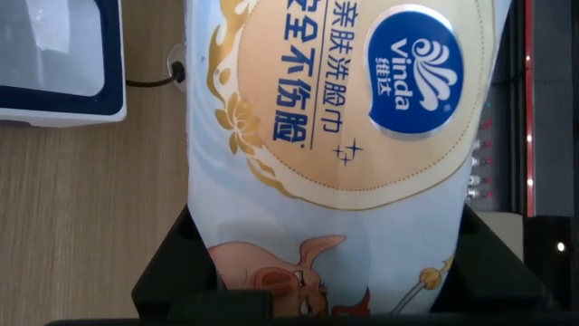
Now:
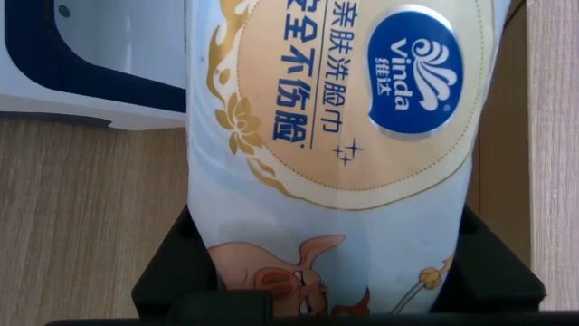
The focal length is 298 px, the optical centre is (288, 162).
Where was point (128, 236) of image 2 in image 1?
[64, 214]
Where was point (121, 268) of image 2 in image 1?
[59, 239]
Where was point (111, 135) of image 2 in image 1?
[41, 130]
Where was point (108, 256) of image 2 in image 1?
[45, 229]
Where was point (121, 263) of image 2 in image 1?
[59, 235]
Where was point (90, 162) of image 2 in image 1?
[22, 154]
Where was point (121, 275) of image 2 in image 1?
[59, 245]
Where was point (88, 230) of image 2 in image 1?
[24, 208]
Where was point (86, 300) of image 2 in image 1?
[26, 263]
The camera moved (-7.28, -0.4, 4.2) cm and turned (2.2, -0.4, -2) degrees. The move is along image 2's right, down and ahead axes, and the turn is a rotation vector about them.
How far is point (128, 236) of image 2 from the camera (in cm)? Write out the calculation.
Same point in image 1: (64, 214)
Lens distortion: small
With the camera's turn undone = (64, 214) rotated by (-2.2, 0.4, 2) degrees = (64, 218)
Disparity in x = 64 - 128 = -64 px
Pixels from centre = 64 - 288 = -224 px
Depth = (focal length × move right - pixels from centre × move ahead) / disparity = (298 × (-7.28) - (-224) × 4.2) / (-64) = (-2169.44 - (-940.8)) / (-64) = -1228.64 / (-64) = 19.2 cm
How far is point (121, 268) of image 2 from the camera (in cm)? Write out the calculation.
Same point in image 1: (59, 239)
Lens distortion: small
With the camera's turn undone = (59, 239) rotated by (-2.2, 0.4, 2) degrees = (57, 243)
Disparity in x = 57 - 121 = -64 px
Pixels from centre = 57 - 288 = -231 px
Depth = (focal length × move right - pixels from centre × move ahead) / disparity = (298 × (-7.28) - (-231) × 4.2) / (-64) = (-2169.44 - (-970.2)) / (-64) = -1199.24 / (-64) = 18.7 cm
